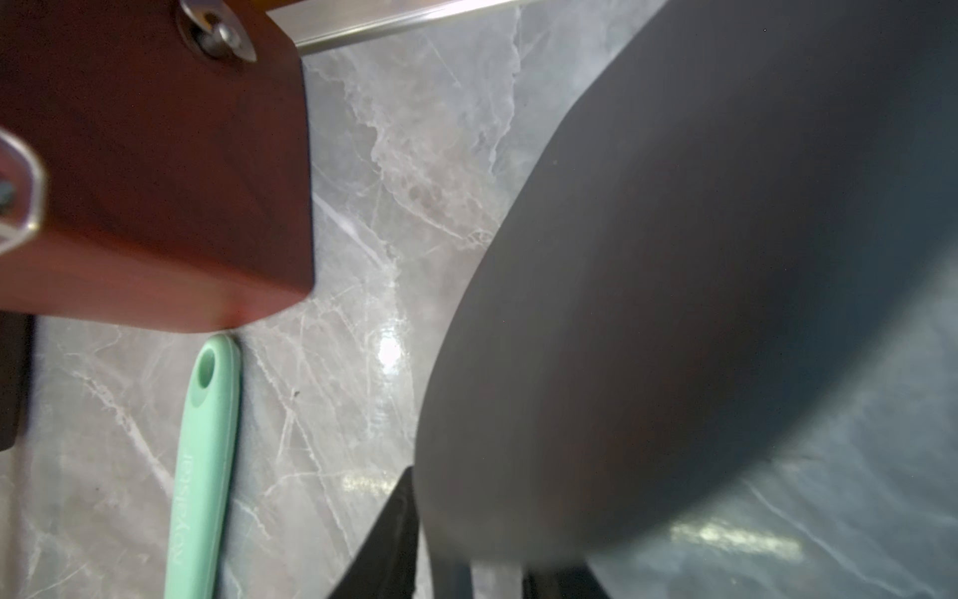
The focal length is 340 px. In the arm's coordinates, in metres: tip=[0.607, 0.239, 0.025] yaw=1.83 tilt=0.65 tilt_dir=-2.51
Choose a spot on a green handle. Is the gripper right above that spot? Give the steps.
Green handle: pixel (207, 431)
Going straight down, the gripper lands at: (477, 474)
Gap right in the picture ≈ -0.095 m
Gap up in the picture ≈ 0.008 m
Picture right, in the arm's axes = (cos(yaw), sin(yaw)) = (cos(1.83), sin(1.83)) = (-0.256, 0.967)
Picture up, in the arm's axes = (-sin(yaw), cos(yaw)) = (-0.967, -0.256)
Move = gap right * picture right + gap up * picture up = -0.095 * (-0.256, 0.967) + 0.008 * (-0.967, -0.256) = (0.017, -0.094) m
Goal = tip + move = (0.607, 0.239) + (0.017, -0.094) = (0.624, 0.145) m
Length of the move = sqrt(0.017^2 + (-0.094)^2) = 0.096 m
Lined up (within 0.02 m)? 0.096 >= 0.02, so no
